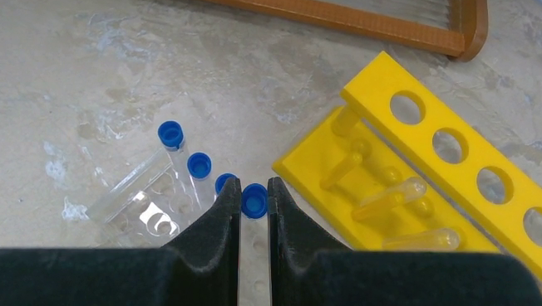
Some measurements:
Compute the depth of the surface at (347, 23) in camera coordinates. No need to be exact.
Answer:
The camera is 0.30 m from the surface at (347, 23).
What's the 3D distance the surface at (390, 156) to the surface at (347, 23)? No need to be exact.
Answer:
It comes to 0.12 m.
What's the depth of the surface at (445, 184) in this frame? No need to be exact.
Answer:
Depth: 0.20 m.
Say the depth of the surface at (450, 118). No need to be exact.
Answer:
Roughly 0.21 m.
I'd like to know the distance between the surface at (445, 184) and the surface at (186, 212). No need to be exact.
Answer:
About 0.17 m.
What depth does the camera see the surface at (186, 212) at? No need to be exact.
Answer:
0.26 m, roughly.
